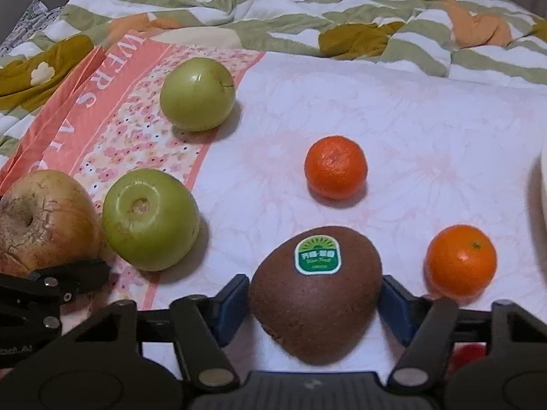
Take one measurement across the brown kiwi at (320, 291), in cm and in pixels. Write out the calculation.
True size: about 5.5 cm
Edge pixels: (273, 339), (371, 241)
Size in the image = sqrt((371 - 273)^2 + (339 - 241)^2) = 139 px
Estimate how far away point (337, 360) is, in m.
0.146
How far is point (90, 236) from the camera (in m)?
0.150
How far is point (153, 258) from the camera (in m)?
0.151
